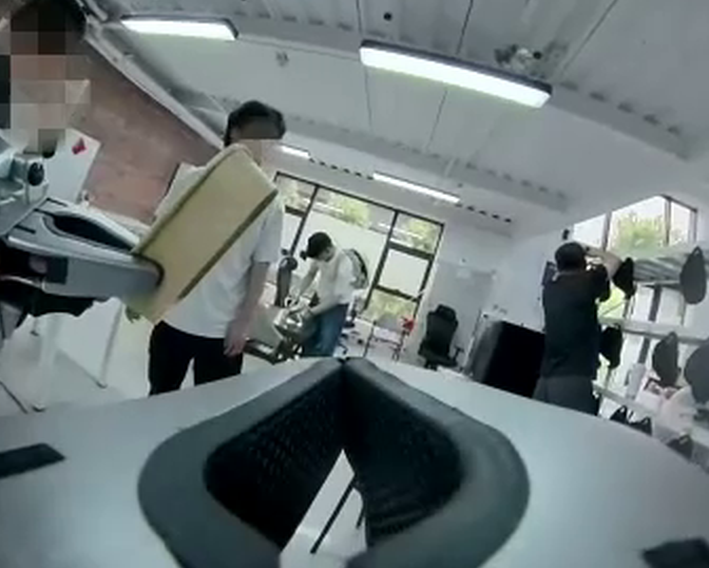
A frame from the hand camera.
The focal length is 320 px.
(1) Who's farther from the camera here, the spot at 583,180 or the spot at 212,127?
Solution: the spot at 212,127
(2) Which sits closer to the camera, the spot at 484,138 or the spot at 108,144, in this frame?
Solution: the spot at 484,138
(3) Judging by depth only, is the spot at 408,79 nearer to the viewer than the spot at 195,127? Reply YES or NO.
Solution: YES
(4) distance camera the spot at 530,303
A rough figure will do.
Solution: 5.4 metres
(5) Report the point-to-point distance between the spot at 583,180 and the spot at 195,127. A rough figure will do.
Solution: 5.6 metres
